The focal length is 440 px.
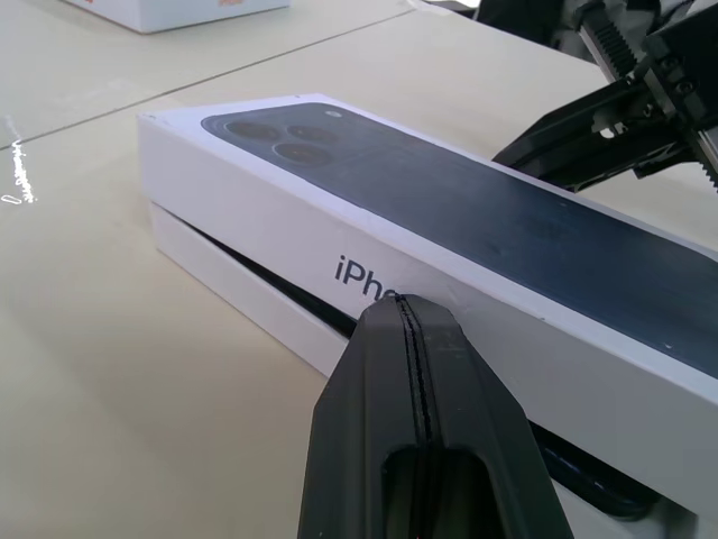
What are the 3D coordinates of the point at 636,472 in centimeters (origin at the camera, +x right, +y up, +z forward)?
(5.7, -4.1, 8.9)

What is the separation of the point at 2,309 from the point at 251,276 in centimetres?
7.6

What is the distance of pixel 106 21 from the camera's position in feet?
1.057

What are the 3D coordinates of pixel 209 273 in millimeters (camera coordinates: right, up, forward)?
(-50, -1, 146)

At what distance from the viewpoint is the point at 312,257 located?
11.3cm

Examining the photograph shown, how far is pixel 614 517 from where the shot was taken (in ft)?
0.320

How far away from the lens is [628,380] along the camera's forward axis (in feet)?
0.273

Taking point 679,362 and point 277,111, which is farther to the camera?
point 277,111

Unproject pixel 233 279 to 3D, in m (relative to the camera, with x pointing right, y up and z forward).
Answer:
(-0.039, -0.002, 0.138)

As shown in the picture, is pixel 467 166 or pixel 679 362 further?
pixel 467 166

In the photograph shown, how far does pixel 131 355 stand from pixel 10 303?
4.3cm

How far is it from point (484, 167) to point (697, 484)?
0.115 m

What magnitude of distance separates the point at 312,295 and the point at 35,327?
0.273ft

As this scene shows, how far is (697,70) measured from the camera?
132 millimetres

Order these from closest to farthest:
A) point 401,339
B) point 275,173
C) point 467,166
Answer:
point 401,339, point 275,173, point 467,166

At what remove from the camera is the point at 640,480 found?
9.0 centimetres

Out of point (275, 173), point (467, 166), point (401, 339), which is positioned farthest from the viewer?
point (467, 166)

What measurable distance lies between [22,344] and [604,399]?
14.9cm

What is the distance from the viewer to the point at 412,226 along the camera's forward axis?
10.7 cm

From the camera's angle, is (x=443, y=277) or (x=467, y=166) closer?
(x=443, y=277)

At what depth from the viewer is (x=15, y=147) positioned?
0.632ft

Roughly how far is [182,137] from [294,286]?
5.3 centimetres

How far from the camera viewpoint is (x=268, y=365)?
0.439 ft
